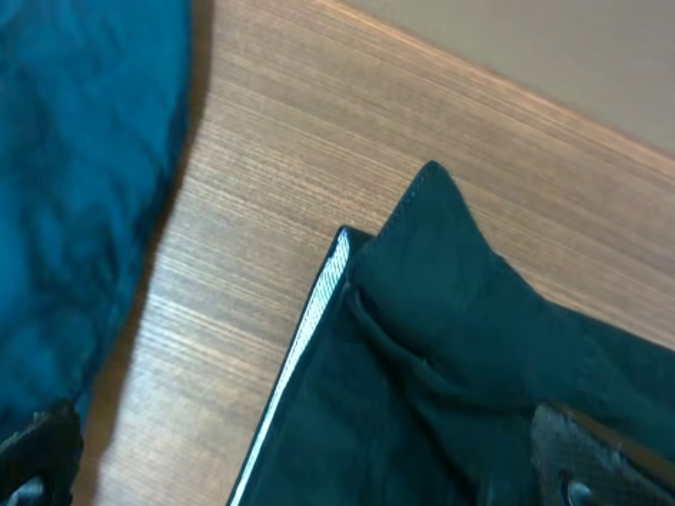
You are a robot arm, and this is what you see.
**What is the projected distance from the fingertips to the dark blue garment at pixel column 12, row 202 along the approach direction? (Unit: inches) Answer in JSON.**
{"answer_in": 4.0}

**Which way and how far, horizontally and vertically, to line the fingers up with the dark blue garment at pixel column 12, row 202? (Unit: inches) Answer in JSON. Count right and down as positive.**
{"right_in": -4.6, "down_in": -0.5}

